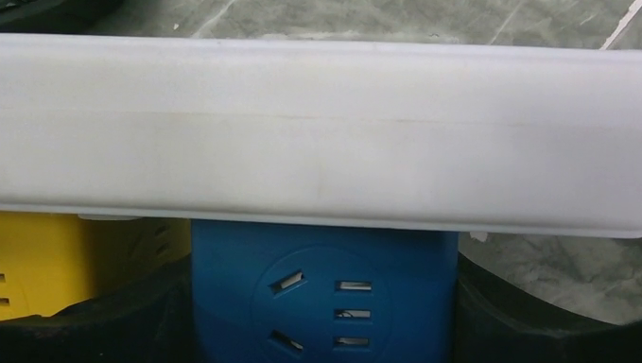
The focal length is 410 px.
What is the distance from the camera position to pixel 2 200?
3.46 inches

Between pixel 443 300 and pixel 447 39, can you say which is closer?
pixel 443 300

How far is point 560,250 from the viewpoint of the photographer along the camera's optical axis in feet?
0.50

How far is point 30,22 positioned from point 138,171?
14.9 cm

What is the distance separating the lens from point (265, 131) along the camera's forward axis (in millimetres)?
77

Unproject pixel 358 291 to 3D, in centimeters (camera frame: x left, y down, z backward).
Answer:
(-0.9, 2.5, -9.2)

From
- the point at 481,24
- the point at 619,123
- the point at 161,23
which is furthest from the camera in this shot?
the point at 161,23

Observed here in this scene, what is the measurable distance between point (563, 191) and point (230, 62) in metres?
0.07

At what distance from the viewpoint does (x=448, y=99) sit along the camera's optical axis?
73 millimetres

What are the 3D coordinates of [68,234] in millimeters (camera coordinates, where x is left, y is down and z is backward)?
(67, 14, -112)

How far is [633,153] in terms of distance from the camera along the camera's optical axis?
7.1 cm

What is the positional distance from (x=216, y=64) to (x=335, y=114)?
0.079 ft

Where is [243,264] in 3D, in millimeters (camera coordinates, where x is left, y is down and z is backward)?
(17, 19, -93)

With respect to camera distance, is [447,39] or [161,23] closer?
[447,39]

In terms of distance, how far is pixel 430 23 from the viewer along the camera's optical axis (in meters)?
0.17

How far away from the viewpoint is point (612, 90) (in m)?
0.07

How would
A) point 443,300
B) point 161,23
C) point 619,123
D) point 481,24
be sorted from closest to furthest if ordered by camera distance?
1. point 619,123
2. point 443,300
3. point 481,24
4. point 161,23

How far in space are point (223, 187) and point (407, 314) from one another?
4.9cm

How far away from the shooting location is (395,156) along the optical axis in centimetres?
7.4

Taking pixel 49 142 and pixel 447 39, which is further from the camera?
pixel 447 39

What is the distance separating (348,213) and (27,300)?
0.322ft

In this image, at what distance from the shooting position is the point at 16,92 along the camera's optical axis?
84 mm

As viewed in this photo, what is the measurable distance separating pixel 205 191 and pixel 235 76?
0.02 meters
